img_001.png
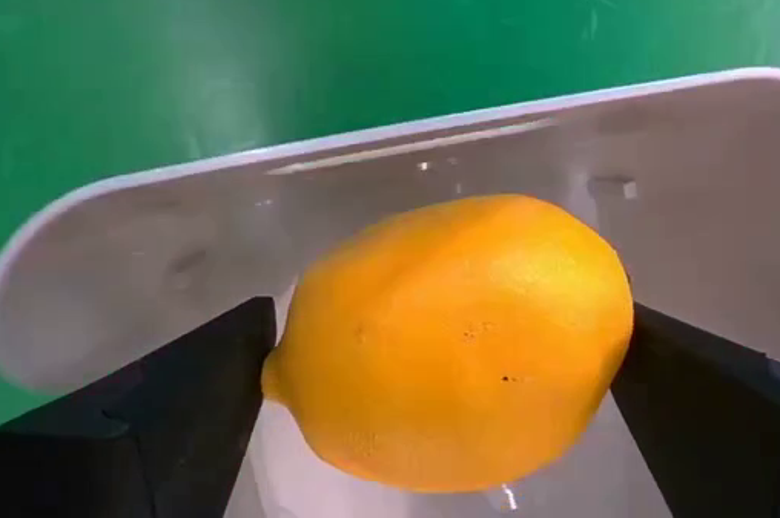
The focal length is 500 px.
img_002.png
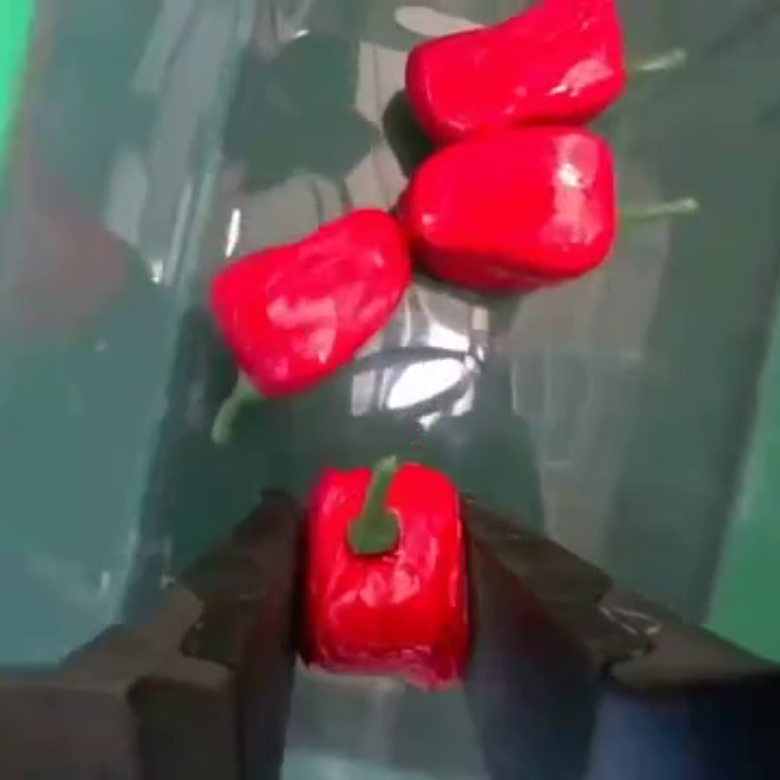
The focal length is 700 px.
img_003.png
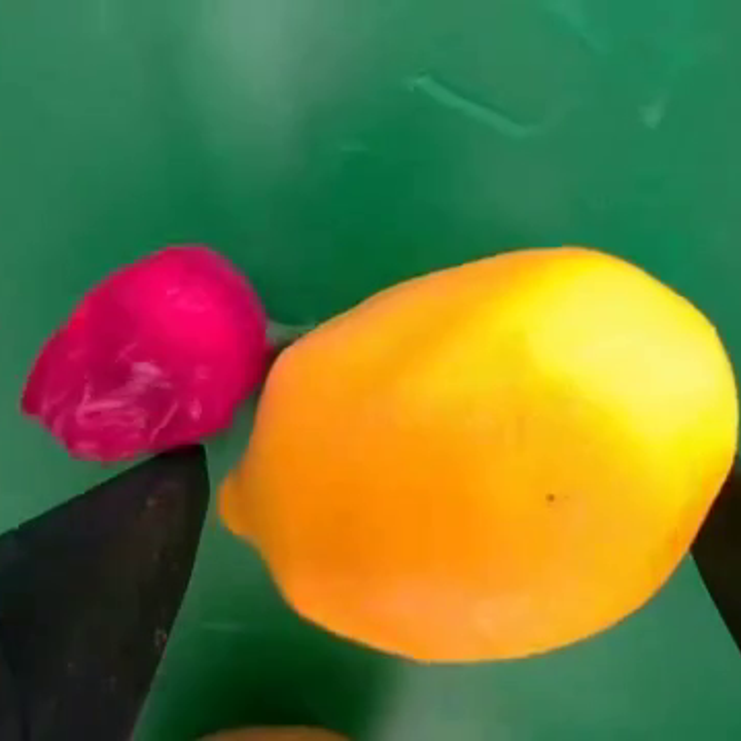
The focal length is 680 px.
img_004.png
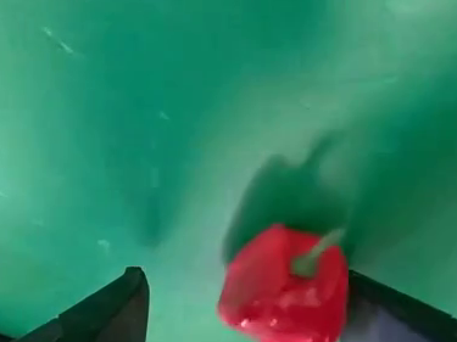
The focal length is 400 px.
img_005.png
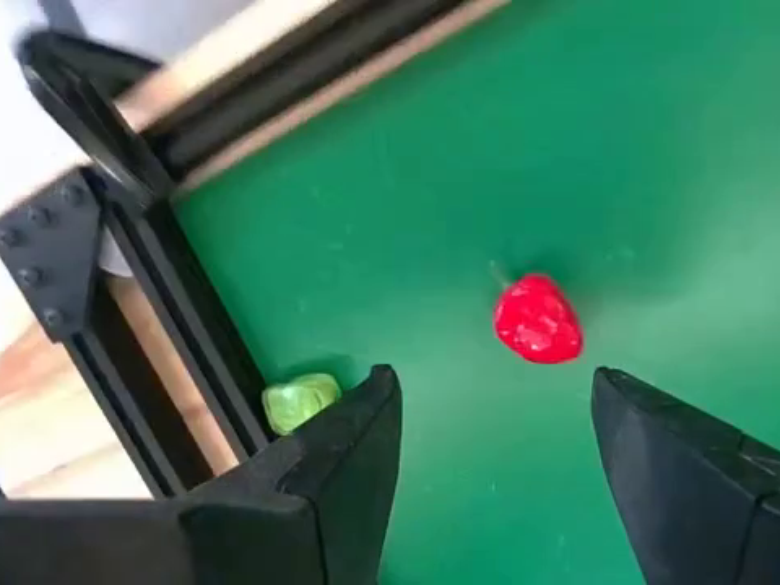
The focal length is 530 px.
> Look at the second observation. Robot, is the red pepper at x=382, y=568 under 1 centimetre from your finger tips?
no
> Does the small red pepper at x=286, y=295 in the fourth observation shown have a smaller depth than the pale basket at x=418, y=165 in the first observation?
yes
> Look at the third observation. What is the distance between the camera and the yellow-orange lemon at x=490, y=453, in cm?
7 centimetres
